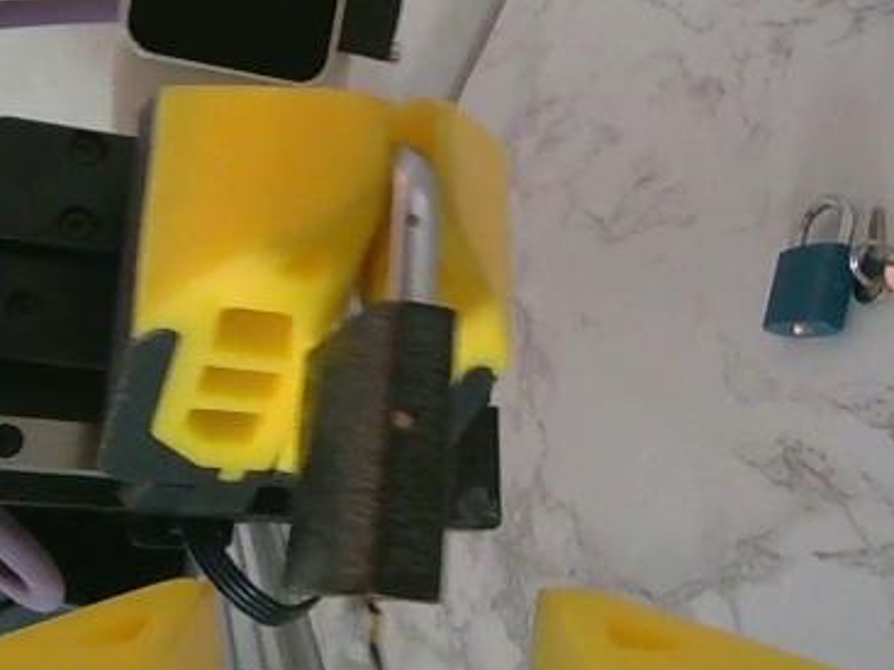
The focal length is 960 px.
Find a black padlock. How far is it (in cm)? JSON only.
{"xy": [376, 449], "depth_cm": 9.0}
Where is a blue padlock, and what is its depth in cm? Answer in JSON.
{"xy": [805, 291], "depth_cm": 26.9}
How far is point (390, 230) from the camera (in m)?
0.104
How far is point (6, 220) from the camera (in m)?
0.167
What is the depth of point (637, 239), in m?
0.377
